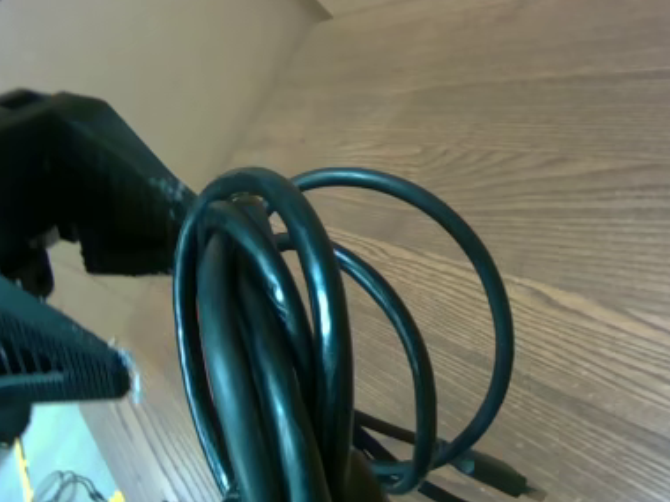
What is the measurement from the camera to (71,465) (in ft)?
9.254

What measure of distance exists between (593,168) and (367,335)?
254mm

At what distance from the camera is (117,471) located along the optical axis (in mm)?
756

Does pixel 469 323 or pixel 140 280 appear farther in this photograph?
pixel 140 280

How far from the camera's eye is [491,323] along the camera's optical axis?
0.476 meters

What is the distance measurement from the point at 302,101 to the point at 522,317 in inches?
23.70

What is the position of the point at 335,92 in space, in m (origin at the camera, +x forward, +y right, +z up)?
(0.875, 0.001, 0.240)

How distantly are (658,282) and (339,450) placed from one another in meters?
0.393

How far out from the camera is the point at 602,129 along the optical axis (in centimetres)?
50.0

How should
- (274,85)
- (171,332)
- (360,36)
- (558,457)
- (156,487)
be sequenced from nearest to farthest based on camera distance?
1. (558,457)
2. (156,487)
3. (171,332)
4. (360,36)
5. (274,85)

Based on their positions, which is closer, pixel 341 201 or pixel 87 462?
pixel 341 201

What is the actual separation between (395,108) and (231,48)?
0.410 meters

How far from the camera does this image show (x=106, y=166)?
0.615 ft

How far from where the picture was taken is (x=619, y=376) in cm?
38.3

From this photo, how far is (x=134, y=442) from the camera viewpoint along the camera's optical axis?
2.498 feet

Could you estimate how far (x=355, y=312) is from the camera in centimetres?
59.5

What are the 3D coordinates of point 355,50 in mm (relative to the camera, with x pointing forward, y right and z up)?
(907, 32, 315)

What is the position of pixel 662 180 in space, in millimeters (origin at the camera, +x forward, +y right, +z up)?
(436, 248, 53)

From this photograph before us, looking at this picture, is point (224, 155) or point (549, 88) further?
point (224, 155)

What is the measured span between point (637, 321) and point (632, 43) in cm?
27.9

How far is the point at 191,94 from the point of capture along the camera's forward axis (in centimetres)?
98.4

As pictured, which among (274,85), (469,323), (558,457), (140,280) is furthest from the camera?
(274,85)

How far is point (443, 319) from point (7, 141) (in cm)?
40.1
